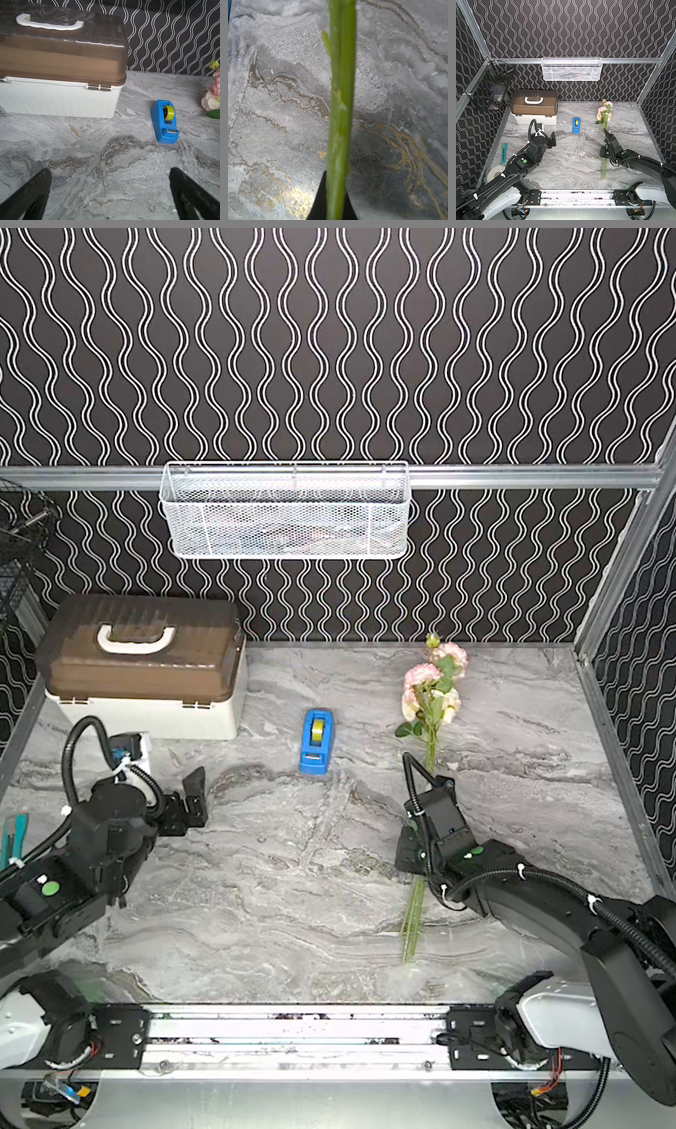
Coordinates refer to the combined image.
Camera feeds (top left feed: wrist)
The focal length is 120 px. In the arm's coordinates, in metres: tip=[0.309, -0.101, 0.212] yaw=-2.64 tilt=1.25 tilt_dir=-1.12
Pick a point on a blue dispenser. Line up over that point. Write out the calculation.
Blue dispenser: at (164, 121)
Spot straight below the gripper: (96, 209)
Offset right in the picture: about 0.177 m
Offset up in the picture: about 0.182 m
Picture right, in the arm's axes = (cos(yaw), sin(yaw)) = (cos(-2.64), sin(-2.64)) = (-0.877, -0.481)
Picture up, in the arm's axes = (-sin(yaw), cos(yaw)) = (0.481, -0.877)
Move = offset right * picture right + offset up * picture up = 0.177 * (-0.877, -0.481) + 0.182 * (0.481, -0.877) = (-0.068, -0.245) m
Goal = tip + move = (0.309, -0.101) + (-0.068, -0.245) = (0.241, -0.346) m
Length of the move = sqrt((-0.068)^2 + (-0.245)^2) = 0.254 m
Already lined up (within 0.02 m)? 0.254 >= 0.02, so no
